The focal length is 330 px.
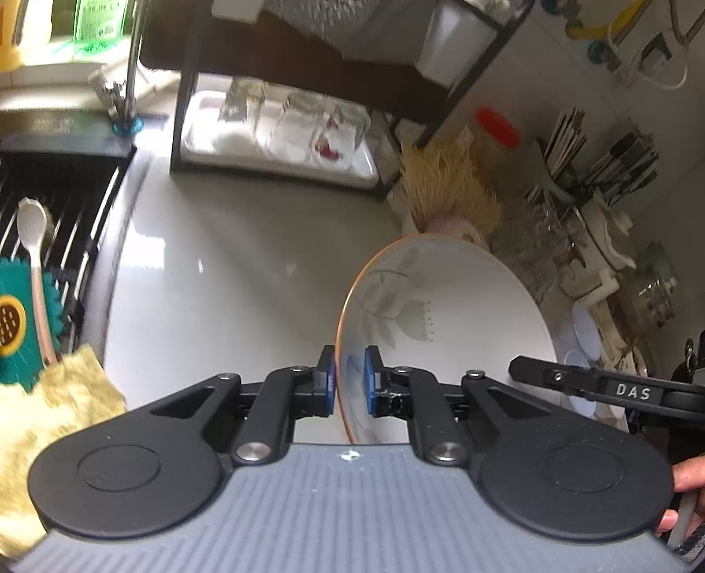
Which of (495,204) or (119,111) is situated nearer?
(119,111)

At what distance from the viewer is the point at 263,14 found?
0.247 metres

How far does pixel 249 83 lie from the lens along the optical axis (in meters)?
0.335

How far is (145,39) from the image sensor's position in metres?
0.252

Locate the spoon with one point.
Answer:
[33,247]

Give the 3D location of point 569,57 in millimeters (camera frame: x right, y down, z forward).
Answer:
(394, -401, 400)

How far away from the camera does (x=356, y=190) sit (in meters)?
0.448

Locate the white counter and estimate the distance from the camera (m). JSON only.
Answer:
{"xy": [246, 282], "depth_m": 0.310}

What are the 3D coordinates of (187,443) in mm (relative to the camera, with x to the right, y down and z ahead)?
(-35, 35, 58)

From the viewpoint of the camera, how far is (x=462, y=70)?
30.3 centimetres

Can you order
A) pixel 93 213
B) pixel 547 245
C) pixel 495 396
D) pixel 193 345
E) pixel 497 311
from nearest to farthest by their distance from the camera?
pixel 495 396 < pixel 497 311 < pixel 193 345 < pixel 93 213 < pixel 547 245

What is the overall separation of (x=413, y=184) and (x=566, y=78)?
437mm

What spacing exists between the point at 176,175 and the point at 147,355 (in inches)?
8.22

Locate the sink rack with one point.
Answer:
(66, 198)

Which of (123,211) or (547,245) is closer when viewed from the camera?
(123,211)

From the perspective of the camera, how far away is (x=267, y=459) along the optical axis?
5.7 centimetres

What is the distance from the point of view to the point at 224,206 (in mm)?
341

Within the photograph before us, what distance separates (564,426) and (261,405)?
7.6 cm

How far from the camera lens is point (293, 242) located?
0.360 meters

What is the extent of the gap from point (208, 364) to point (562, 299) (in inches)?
26.56
